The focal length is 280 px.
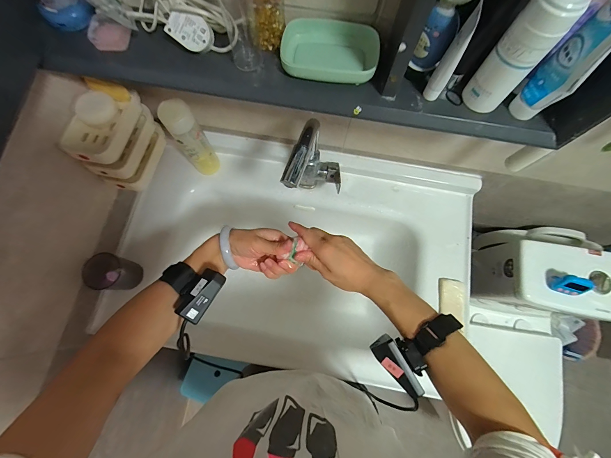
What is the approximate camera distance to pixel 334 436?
1.278 feet

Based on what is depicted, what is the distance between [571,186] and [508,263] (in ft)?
0.73

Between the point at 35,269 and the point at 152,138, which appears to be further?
the point at 152,138

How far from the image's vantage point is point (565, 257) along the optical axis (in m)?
0.67

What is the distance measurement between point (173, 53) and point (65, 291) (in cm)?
46.3

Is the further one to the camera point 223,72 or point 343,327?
point 343,327

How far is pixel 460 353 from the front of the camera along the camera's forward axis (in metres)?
0.32

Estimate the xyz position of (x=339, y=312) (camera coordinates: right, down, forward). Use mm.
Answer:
(86, 209, 700)

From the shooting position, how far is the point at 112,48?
0.38 metres

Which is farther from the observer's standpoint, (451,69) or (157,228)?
(157,228)

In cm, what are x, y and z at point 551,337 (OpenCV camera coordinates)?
(80.8, 35.7, 91.3)

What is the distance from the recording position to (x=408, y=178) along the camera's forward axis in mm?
680

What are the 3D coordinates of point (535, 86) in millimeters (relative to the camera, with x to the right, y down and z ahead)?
(271, -168, 327)

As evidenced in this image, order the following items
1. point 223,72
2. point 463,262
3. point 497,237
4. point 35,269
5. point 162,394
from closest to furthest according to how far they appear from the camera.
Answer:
point 223,72
point 35,269
point 463,262
point 497,237
point 162,394

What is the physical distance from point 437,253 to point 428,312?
34.3cm

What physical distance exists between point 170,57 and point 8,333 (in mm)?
481

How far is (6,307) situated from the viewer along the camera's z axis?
0.42 meters

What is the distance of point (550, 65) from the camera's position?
31.2cm

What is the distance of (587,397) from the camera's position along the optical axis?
1295 millimetres

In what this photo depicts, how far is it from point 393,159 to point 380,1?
13.98 inches

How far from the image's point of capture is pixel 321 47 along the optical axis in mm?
385

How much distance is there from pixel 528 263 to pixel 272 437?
2.281 ft

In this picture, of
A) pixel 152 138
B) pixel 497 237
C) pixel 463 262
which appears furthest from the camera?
pixel 497 237
